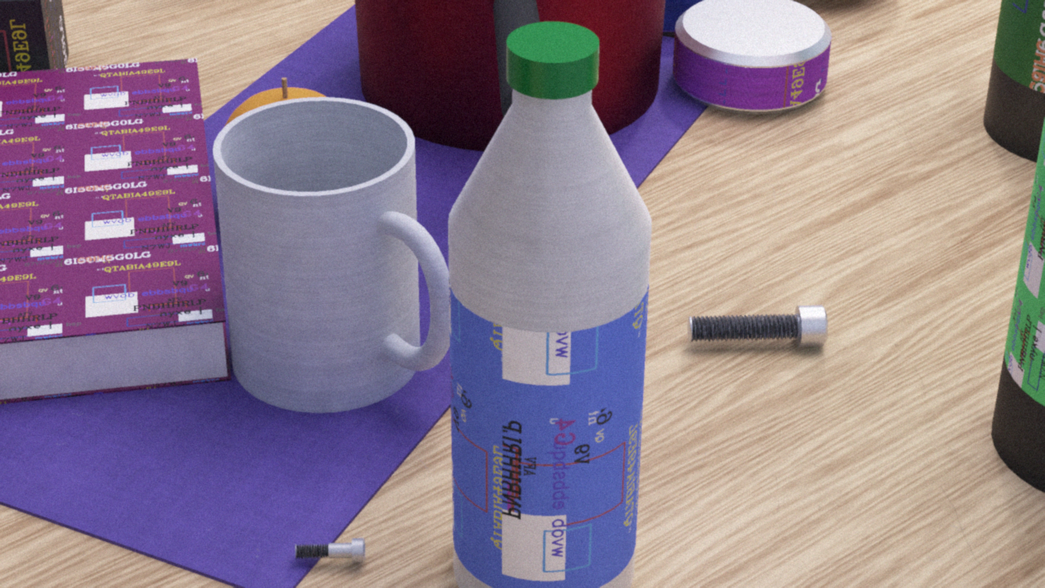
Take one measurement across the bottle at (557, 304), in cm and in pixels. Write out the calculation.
Actual span: about 6.8 cm
Edge pixels: (449, 304), (647, 304)
Apparent span = 647 - 449 = 198 px
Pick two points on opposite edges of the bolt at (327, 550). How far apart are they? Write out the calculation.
Actual span: about 2.7 cm
Edge pixels: (295, 550), (364, 550)
Apparent span = 364 - 295 = 69 px
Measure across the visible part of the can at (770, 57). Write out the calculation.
Actual span: about 8.3 cm
Edge pixels: (673, 57), (829, 57)
Apparent span = 829 - 673 = 156 px
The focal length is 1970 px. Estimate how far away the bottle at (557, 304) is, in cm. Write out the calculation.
Distance from the camera = focal length * actual span / apparent span = 1970 * 6.8 / 198 = 67.7 cm
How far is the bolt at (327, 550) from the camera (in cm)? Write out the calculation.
Distance from the camera = focal length * actual span / apparent span = 1970 * 2.7 / 69 = 77.1 cm
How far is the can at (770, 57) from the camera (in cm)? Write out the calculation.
Distance from the camera = focal length * actual span / apparent span = 1970 * 8.3 / 156 = 104.8 cm
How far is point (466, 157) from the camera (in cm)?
102.1
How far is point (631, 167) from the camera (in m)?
1.013
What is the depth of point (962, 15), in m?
1.170
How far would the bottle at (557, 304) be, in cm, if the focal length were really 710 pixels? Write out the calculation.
Distance from the camera = focal length * actual span / apparent span = 710 * 6.8 / 198 = 24.4 cm
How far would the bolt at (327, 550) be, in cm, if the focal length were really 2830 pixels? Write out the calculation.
Distance from the camera = focal length * actual span / apparent span = 2830 * 2.7 / 69 = 110.7 cm
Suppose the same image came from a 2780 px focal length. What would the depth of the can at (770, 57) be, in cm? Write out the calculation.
Distance from the camera = focal length * actual span / apparent span = 2780 * 8.3 / 156 = 147.9 cm
